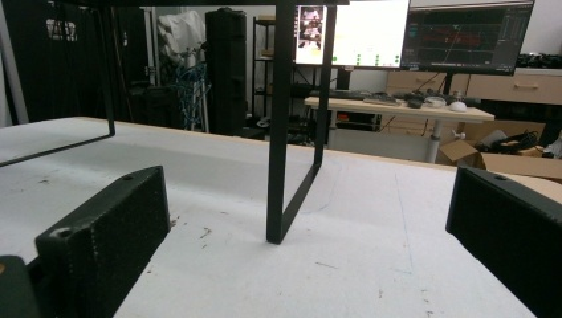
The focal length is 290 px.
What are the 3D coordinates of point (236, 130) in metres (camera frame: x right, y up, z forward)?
(-0.399, 0.253, 2.614)

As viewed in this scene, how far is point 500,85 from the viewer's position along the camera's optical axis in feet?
6.510

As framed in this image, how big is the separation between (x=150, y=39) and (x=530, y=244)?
104.59 inches

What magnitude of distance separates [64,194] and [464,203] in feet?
1.109

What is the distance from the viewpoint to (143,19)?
2.126 m

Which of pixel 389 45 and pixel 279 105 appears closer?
pixel 279 105

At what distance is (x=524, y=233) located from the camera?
0.069m

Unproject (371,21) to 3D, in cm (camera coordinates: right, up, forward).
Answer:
(47.5, 71.2, 149.4)

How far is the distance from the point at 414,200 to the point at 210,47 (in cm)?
241.5

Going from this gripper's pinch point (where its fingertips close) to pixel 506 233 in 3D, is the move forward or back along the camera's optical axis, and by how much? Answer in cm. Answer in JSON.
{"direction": "back", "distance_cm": 3.8}

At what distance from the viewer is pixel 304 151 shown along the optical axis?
0.459 meters

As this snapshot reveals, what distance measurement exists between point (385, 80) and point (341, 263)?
2.927 m

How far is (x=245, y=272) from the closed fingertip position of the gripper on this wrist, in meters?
0.112

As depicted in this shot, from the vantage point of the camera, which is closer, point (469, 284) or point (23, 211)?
point (469, 284)

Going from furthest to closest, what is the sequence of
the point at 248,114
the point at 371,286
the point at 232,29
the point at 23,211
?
the point at 248,114 > the point at 232,29 > the point at 23,211 > the point at 371,286

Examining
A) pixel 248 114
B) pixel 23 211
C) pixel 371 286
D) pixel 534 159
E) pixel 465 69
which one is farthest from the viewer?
pixel 248 114

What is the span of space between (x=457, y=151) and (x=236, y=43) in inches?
73.66

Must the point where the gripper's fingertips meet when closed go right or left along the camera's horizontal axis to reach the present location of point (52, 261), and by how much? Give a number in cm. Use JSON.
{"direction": "left", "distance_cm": 4.8}

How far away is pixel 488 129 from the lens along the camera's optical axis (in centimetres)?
210.8

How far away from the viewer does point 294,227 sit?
24.9 centimetres

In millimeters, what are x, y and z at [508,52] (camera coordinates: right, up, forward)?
(1045, 487, 1312)

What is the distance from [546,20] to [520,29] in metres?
1.633

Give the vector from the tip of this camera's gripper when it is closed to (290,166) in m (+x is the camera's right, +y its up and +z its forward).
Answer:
(0.005, -0.004, 0.283)

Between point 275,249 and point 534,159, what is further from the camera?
point 534,159

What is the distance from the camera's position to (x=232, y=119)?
8.294ft

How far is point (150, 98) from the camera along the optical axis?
198.9 cm

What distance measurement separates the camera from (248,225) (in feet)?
0.816
